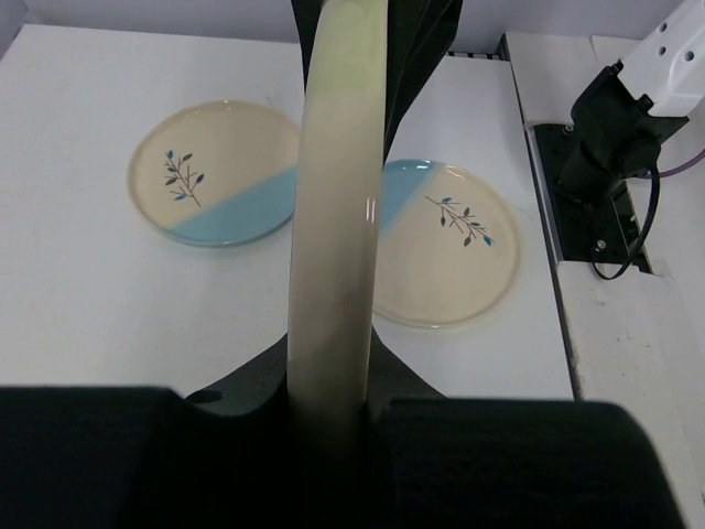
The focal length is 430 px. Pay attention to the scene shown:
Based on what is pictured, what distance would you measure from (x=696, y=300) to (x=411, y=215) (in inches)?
12.58

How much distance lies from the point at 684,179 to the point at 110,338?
2.235 feet

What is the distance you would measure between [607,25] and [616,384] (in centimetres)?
53.6

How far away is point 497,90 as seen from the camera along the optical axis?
0.589m

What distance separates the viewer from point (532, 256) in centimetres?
46.6

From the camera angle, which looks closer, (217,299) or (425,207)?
(217,299)

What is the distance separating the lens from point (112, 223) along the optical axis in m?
0.456

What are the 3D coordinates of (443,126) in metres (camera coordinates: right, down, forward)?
(0.118, -0.181, 0.551)

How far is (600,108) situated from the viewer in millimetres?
398

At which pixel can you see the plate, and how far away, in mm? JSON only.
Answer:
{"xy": [336, 220], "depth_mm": 76}

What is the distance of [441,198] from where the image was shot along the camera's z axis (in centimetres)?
49.4

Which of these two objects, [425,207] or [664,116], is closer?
[664,116]

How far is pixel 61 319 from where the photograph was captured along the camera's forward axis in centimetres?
40.5

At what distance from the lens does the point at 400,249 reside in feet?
1.508

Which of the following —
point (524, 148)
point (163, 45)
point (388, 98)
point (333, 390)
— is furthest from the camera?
point (163, 45)

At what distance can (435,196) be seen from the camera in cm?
49.5

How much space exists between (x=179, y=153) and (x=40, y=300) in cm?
21.1

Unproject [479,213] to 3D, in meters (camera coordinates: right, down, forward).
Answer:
(0.146, -0.061, 0.486)
